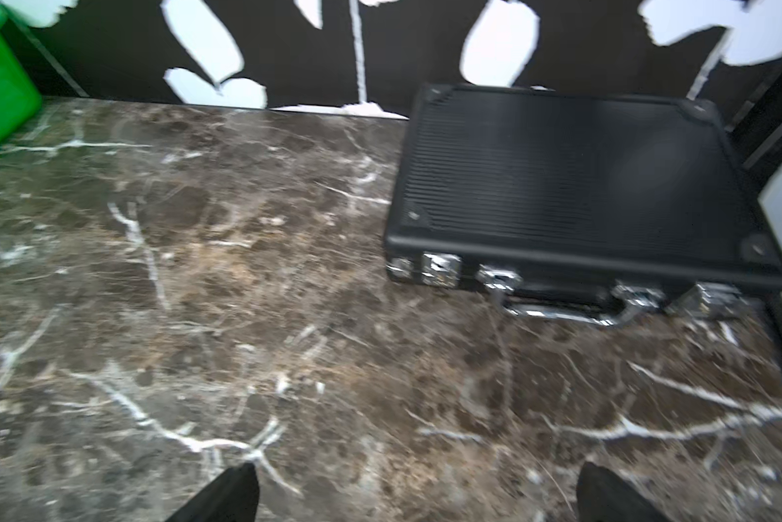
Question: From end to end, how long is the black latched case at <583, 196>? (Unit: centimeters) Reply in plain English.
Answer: In real life, the black latched case at <583, 196> is about 29.0cm long.

